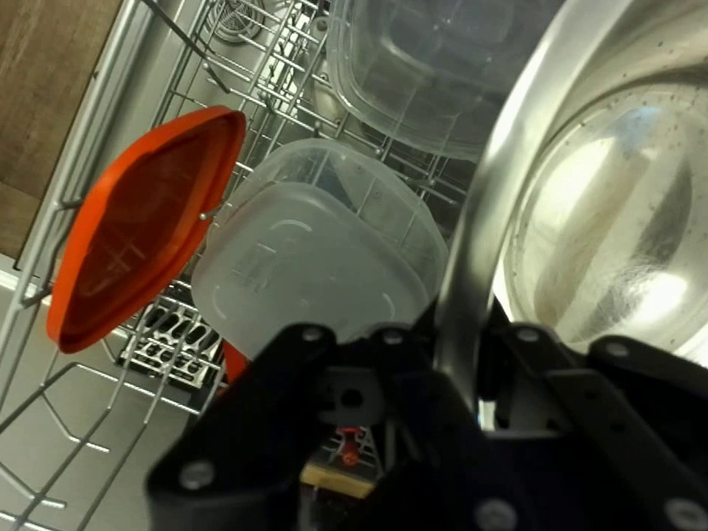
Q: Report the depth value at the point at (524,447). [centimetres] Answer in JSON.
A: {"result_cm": 9.2}
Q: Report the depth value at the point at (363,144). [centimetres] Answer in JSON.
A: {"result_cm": 41.3}
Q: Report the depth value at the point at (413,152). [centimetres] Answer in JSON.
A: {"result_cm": 42.5}
